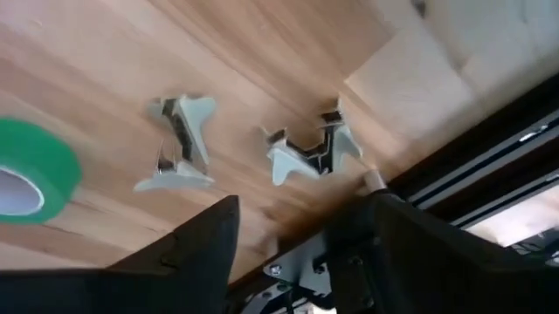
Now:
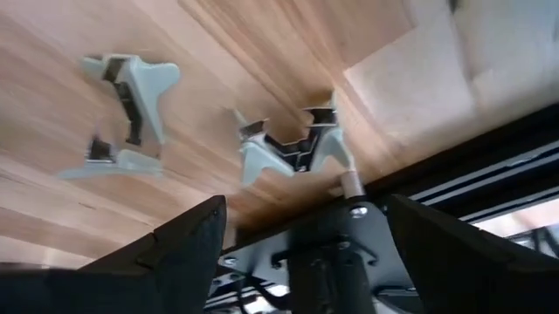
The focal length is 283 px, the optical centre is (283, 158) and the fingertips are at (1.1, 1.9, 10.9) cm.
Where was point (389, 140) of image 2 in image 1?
[400, 136]
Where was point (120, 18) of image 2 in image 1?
[168, 68]
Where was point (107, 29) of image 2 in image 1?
[160, 77]
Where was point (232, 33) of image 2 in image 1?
[250, 65]
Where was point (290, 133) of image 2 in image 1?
[310, 140]
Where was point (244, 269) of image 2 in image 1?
[290, 279]
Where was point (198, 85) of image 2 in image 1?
[230, 110]
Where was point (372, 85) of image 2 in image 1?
[372, 88]
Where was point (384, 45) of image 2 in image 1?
[372, 54]
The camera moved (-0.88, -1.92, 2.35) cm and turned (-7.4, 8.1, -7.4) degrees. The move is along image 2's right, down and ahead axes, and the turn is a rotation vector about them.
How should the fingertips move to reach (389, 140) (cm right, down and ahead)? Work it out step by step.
Match in image 1: (400, 136)
Lens distortion: small
Corrected for the turn = (400, 136) rotated by (7.4, -8.1, 7.4) degrees = (361, 113)
Shift in x = 361 - 389 = -28 px
Pixels from centre = 361 - 283 = 78 px
Depth = (focal length × move right - pixels from centre × move ahead) / shift = (283 × (-0.88) - 78 × 2.35) / (-28) = (-249.04 - 183.3) / (-28) = -432.34 / (-28) = 15.4 cm
Right of the camera = (x - centre x) × depth / focal length = (389 - 283) × 15.4 / 283 = 5.8 cm
Down from the camera = (y - centre y) × depth / focal length = (140 - 158) × 15.4 / 283 = -1.0 cm
From the fingertips = (right, down, depth) - fingertips = (5.8, -1.0, 15.4) - (1.1, 1.9, 10.9) = (4.7, -2.9, 4.5) cm
Between the fingers? no
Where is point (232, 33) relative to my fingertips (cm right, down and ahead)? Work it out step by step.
Match in image 1: (250, 65)
Lens distortion: small
Corrected for the turn = (250, 65) rotated by (7.4, -8.1, 7.4) degrees = (221, 13)
Shift in y = 13 - 33 = -20 px
Pixels from centre = 13 - 158 = -145 px
Depth = (focal length × move down - pixels from centre × move ahead) / shift = (283 × (-1.92) - (-145) × 2.35) / (-20) = (-543.36 - (-340.75)) / (-20) = -202.61 / (-20) = 10.1 cm
Right of the camera = (x - centre x) × depth / focal length = (232 - 283) × 10.1 / 283 = -1.8 cm
Down from the camera = (y - centre y) × depth / focal length = (33 - 158) × 10.1 / 283 = -4.5 cm
From the fingertips = (right, down, depth) - fingertips = (-1.8, -4.5, 10.1) - (1.1, 1.9, 10.9) = (-2.9, -6.4, -0.8) cm
Between the fingers? no
